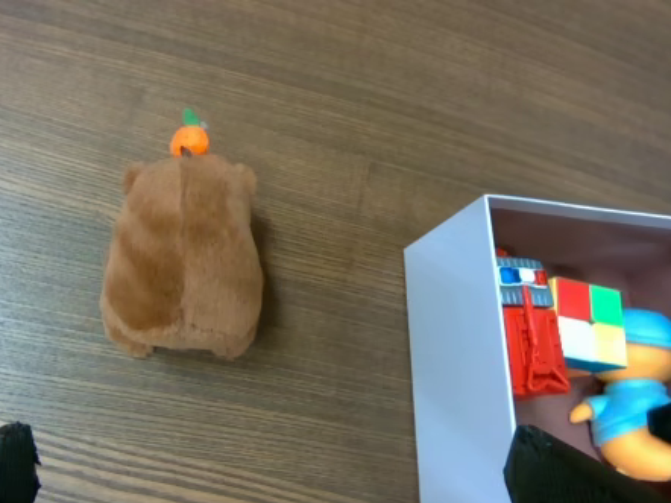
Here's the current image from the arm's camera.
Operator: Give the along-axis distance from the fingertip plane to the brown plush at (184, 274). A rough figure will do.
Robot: About 12 centimetres
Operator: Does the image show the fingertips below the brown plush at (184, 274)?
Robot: Yes
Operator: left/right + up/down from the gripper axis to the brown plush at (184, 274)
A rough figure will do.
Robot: Left by 4 centimetres, down by 2 centimetres
